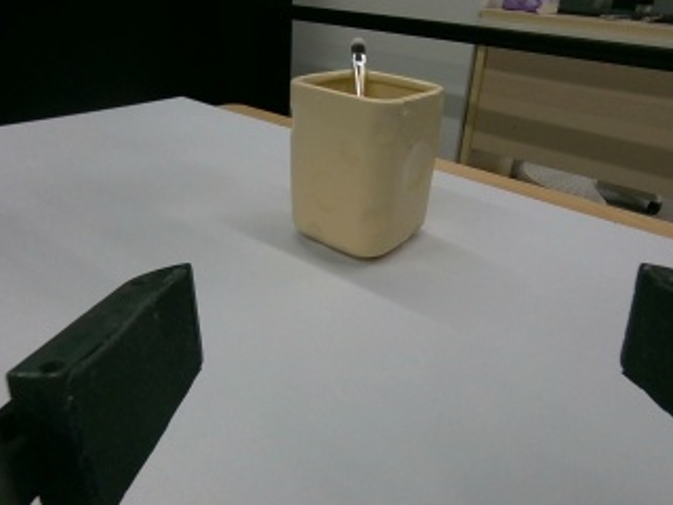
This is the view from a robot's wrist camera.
> Distance of the point at 629,470 from the lens?
Approx. 18 cm.
> Checking: how far is the point at 152,118 from the point at 629,470?
Approx. 60 cm.
> Of the point at 329,339 and the point at 499,457, which is a longer way from the camera?
The point at 329,339.
> From where the camera stands, is the point at 41,114 or the point at 377,257 closer?
The point at 377,257.
